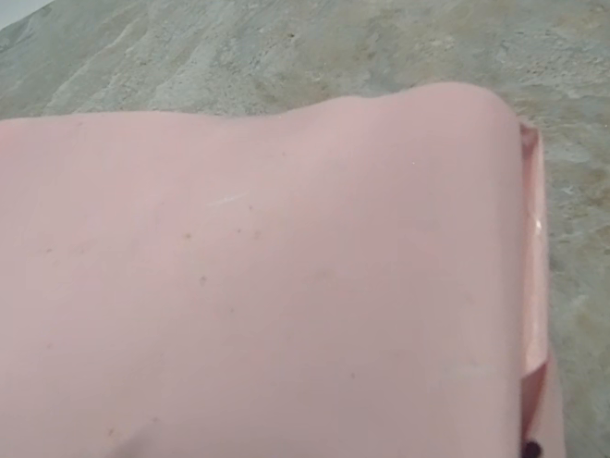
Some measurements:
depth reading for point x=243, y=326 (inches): 4.6
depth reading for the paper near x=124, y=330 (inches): 5.0
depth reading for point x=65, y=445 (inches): 4.6
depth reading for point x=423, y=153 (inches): 5.0
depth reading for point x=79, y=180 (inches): 6.4
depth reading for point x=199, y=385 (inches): 4.4
